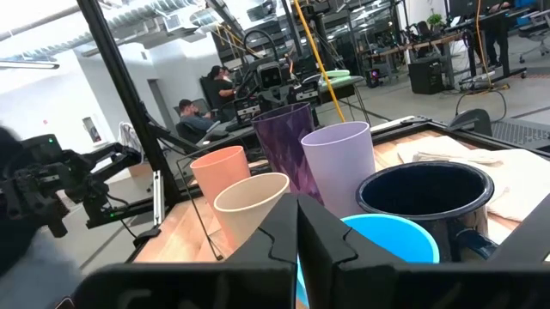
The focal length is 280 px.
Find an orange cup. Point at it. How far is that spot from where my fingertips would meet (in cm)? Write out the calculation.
Where the fingertips would meet: pixel (300, 204), depth: about 10.9 cm
Orange cup: pixel (220, 170), depth: about 36.3 cm
Ahead = object depth - fingertip depth = 36.3 - 10.9 = 25.4 cm
Right of the fingertips: about -7.9 cm
Down from the fingertips: about -0.1 cm
Straight-line distance = sqrt(ahead^2 + right^2 + down^2) = sqrt(25.4^2 + (-7.9)^2 + (-0.1)^2) = 26.6 cm
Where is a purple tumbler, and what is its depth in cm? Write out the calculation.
Location: (337, 145)
Opposite edges: (313, 176), (374, 163)
Size in pixels = sqrt((374 - 313)^2 + (176 - 163)^2) = 62 px
Real size: about 6.7 cm
Distance from the camera = focal length * real size / size in pixels = 280 * 6.7 / 62 = 30.3 cm
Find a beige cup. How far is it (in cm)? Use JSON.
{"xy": [254, 188], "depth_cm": 33.0}
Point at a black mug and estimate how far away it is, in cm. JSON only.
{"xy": [434, 192], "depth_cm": 26.9}
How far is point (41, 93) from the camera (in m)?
4.630
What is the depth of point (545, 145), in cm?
80.9
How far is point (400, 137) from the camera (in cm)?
75.5
